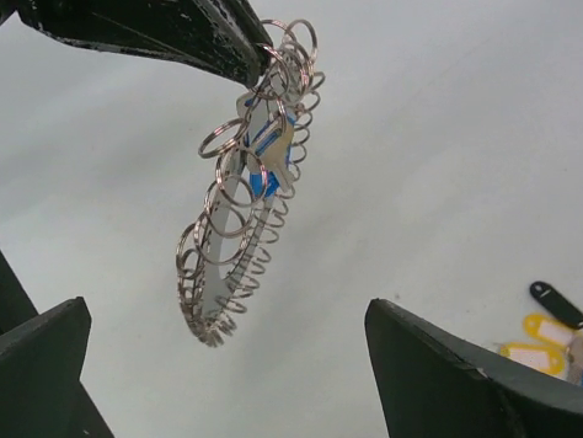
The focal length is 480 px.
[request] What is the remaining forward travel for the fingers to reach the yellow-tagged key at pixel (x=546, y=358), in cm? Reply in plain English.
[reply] The remaining forward travel before the fingers are even with the yellow-tagged key at pixel (x=546, y=358) is 9.0 centimetres.
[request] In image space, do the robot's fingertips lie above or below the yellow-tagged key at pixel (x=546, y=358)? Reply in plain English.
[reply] In the photo, the robot's fingertips are above the yellow-tagged key at pixel (x=546, y=358).
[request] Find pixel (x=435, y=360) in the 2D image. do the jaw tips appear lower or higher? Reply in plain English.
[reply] The jaw tips are higher in the 2D image.
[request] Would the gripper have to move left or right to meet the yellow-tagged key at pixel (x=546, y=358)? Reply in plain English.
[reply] Relative to my fingers, the yellow-tagged key at pixel (x=546, y=358) is on my right.
